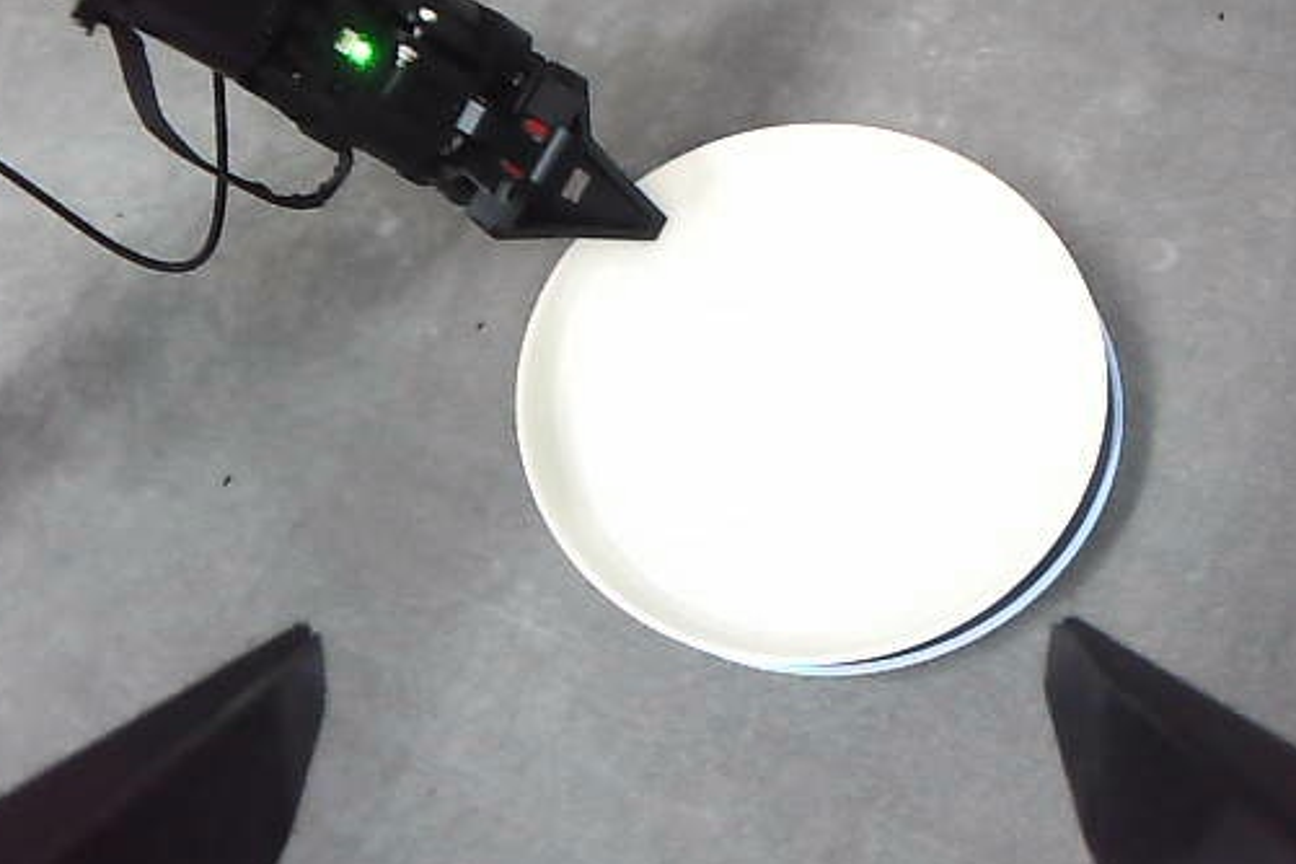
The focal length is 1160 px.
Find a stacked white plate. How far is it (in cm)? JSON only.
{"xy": [808, 397], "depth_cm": 43.4}
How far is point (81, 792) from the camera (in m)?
0.087
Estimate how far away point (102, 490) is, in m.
0.496
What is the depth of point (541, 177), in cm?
41.5
